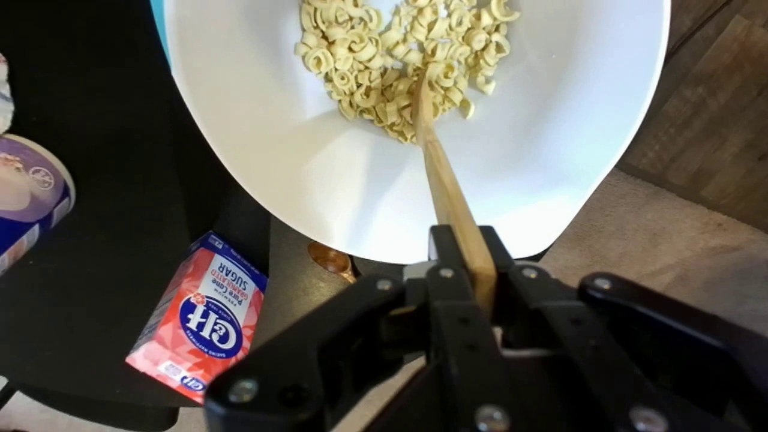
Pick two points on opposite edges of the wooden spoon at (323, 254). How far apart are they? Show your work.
Real size ≈ 6.3 cm
Opposite edges: (308, 246), (352, 270)
Size in the image = √((352 - 308)² + (270 - 246)²) = 50 px
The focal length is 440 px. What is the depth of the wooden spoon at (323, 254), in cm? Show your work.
Depth = focal length × real size / size in the image = 440 × 6.3 / 50 = 55.4 cm
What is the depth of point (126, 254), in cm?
53.5
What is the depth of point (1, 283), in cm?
55.9
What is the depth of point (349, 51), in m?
0.309
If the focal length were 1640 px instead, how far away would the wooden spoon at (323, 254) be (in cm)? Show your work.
Depth = focal length × real size / size in the image = 1640 × 6.3 / 50 = 206.6 cm
